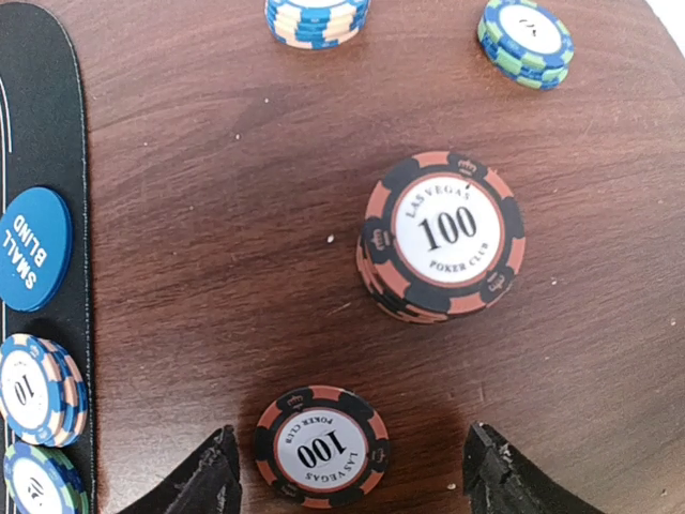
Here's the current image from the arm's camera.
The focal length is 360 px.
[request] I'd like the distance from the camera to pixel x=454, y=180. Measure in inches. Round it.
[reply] 3 inches
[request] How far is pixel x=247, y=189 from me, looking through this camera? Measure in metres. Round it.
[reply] 0.11 metres
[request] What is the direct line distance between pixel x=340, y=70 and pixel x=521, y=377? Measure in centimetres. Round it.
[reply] 12 centimetres
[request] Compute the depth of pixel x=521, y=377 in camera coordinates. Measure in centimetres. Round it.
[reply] 10 centimetres
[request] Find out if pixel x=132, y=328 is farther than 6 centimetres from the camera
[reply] yes
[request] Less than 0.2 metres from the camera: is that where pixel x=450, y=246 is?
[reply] yes
